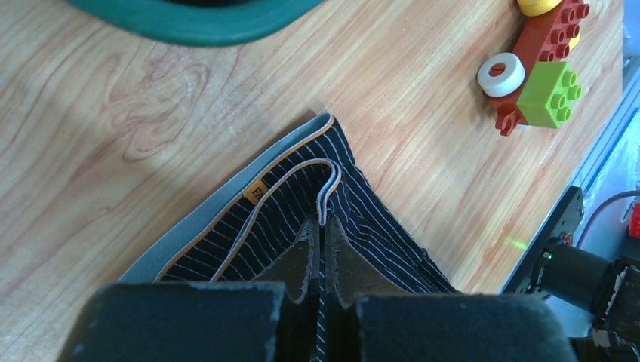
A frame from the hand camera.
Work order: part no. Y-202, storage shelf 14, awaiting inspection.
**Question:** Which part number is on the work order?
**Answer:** Y-202

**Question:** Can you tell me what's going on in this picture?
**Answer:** A dark gripper is pinching a piece of dark striped fabric on a wood-grain surface, with some colorful toy bricks and part of a dark green rounded object nearby.

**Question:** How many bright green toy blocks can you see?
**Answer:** Just one

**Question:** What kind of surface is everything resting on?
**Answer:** It's a light brown surface with a wood grain.

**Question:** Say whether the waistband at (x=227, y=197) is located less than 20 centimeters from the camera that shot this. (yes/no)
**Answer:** yes

